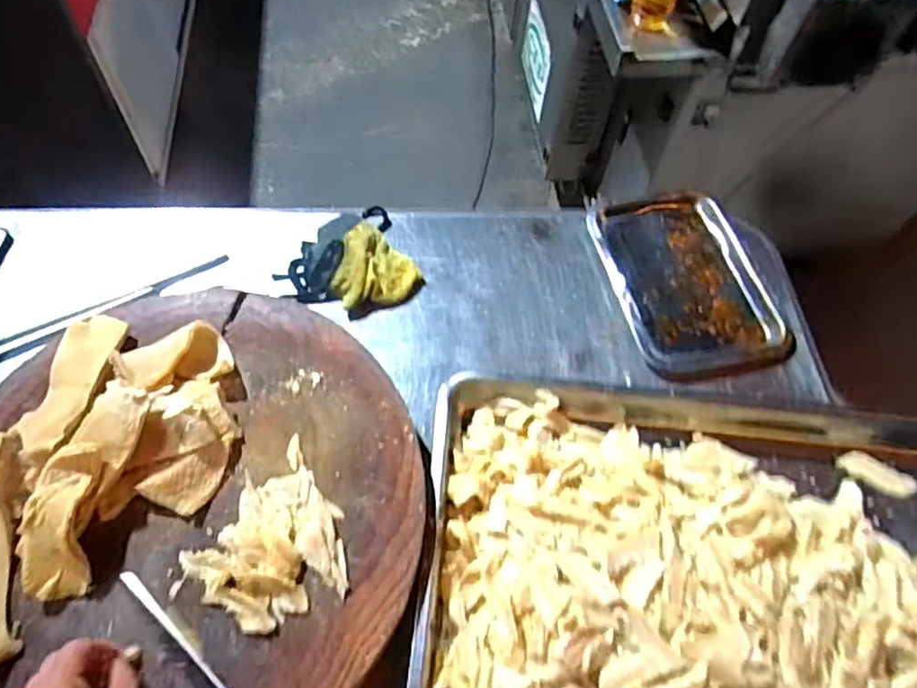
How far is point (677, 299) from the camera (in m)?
0.81
